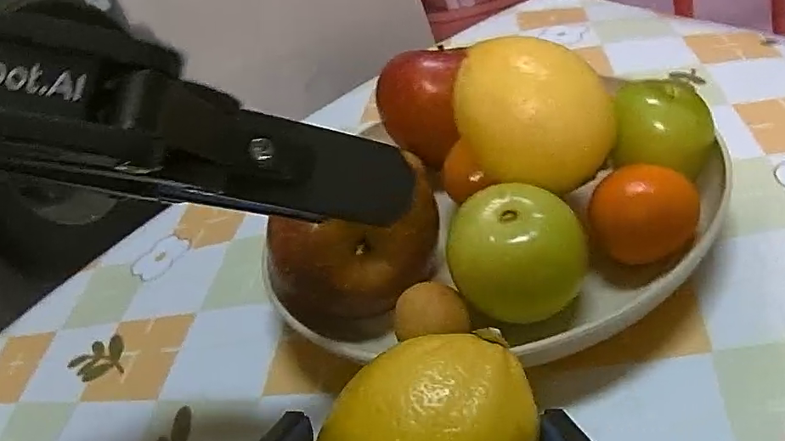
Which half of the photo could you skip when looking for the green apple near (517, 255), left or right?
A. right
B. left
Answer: B
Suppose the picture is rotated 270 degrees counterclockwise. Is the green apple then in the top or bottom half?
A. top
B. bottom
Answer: B
